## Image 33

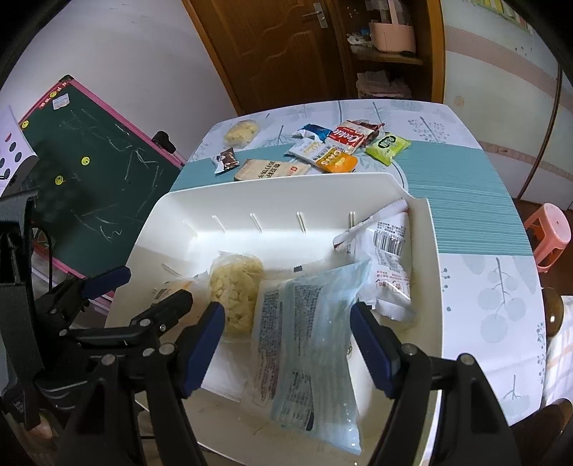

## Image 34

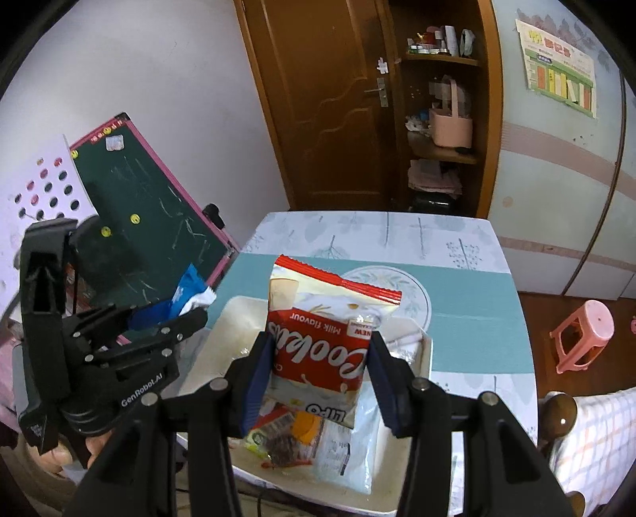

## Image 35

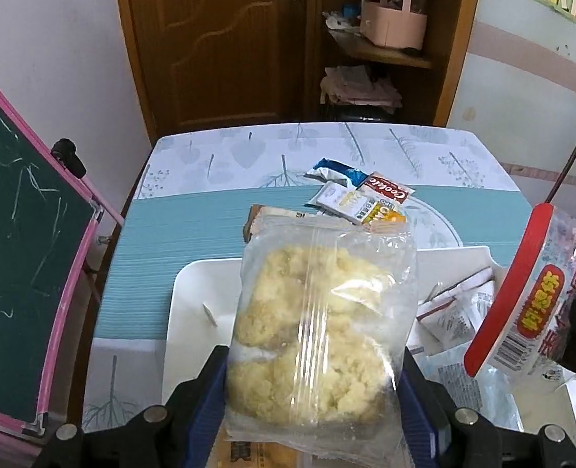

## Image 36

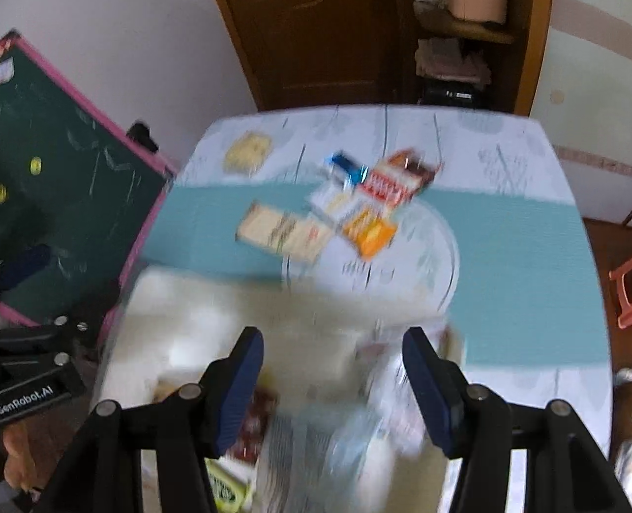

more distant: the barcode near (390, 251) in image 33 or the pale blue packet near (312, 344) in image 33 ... the barcode
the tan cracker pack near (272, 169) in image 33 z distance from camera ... 338 mm
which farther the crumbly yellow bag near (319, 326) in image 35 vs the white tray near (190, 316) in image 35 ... the white tray
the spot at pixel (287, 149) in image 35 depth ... 526 mm
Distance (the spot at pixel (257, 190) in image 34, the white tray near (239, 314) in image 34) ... 1292 mm
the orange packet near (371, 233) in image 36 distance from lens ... 334 mm
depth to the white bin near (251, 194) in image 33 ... 236 mm
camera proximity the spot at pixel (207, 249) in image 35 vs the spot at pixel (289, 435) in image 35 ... the spot at pixel (289, 435) in image 35
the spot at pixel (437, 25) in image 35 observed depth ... 770 mm
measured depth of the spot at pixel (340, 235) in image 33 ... 248 mm
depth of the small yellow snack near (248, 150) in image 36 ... 454 mm
